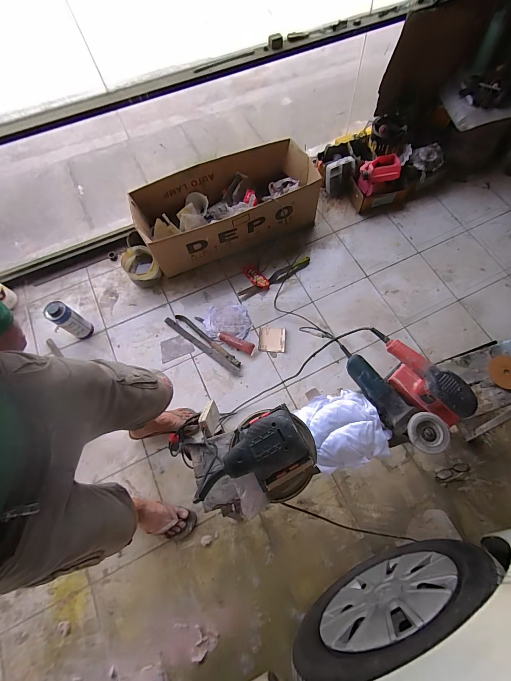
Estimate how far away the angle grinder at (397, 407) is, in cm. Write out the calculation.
Edges: (346, 365), (449, 445)
Real span across the view ≈ 32.4 cm
Span in pixels = √((449 − 346)² + (445 − 365)²) = 130 px
Focal length ≈ 310 px
Distance = focal length × real span ÷ span in pixels = 310 × 32.4 ÷ 130 = 77.3 cm
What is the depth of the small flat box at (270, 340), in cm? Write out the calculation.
Edges: (258, 340), (285, 340)
Real span across the view ≈ 12.1 cm
Span in pixels = 285 − 258 = 27 px
Distance = focal length × real span ÷ span in pixels = 310 × 12.1 ÷ 27 = 138.9 cm
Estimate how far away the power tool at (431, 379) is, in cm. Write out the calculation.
Edges: (386, 349), (477, 404)
Real span across the view ≈ 25.6 cm
Span in pixels = √((477 − 386)² + (404 − 349)²) = 106 px
Distance = focal length × real span ÷ span in pixels = 310 × 25.6 ÷ 106 = 74.9 cm
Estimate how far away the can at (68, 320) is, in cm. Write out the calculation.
Edges: (46, 305), (91, 335)
Real span across the view ≈ 24.1 cm
Span in pixels = √((91 − 46)² + (335 − 305)²) = 54 px
Distance = focal length × real span ÷ span in pixels = 310 × 24.1 ÷ 54 = 138.4 cm
